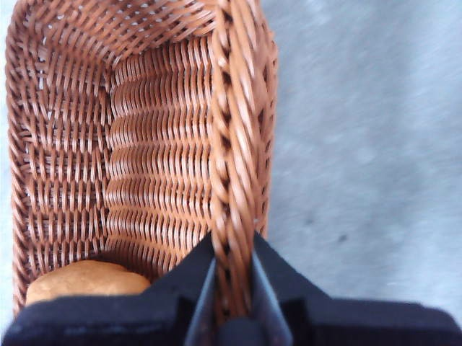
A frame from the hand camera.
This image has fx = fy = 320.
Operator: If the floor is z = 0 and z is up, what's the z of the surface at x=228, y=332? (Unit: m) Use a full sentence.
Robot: Relative to the floor, the height of the surface at x=228, y=332 is 0.159m.
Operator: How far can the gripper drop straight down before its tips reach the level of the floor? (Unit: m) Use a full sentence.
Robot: The tool tip's height over the floor is 0.112m.
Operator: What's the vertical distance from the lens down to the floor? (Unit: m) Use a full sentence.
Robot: The lens's height over the floor is 0.239m.
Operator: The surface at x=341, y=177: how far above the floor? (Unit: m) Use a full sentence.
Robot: Relative to the floor, the height of the surface at x=341, y=177 is 0.000m.
